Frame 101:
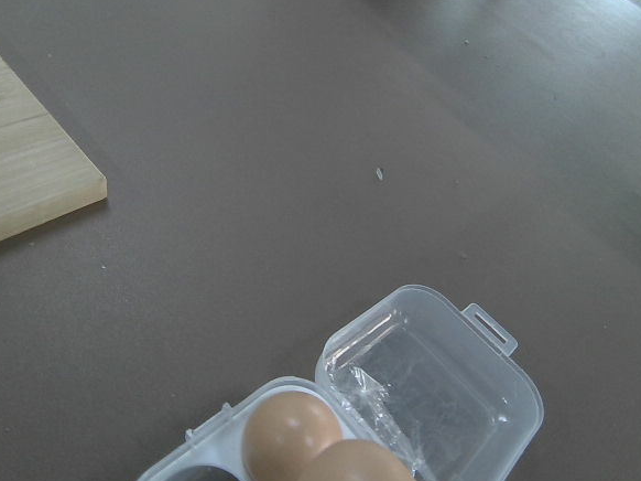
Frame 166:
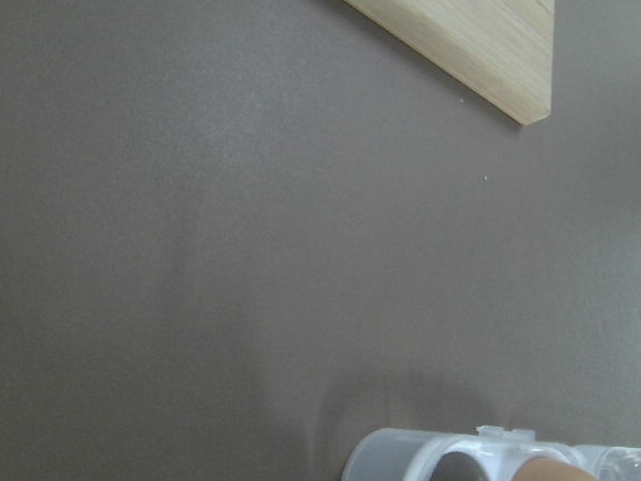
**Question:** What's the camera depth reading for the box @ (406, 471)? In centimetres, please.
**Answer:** approximately 16.2 centimetres

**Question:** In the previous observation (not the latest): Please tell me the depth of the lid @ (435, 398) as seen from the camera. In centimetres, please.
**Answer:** approximately 28.7 centimetres

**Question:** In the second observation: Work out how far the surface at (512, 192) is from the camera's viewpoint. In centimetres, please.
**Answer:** approximately 27.0 centimetres

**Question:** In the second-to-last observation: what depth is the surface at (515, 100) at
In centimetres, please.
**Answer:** approximately 54.3 centimetres

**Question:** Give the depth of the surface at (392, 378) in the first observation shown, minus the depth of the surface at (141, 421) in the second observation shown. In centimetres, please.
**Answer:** 14.2 centimetres

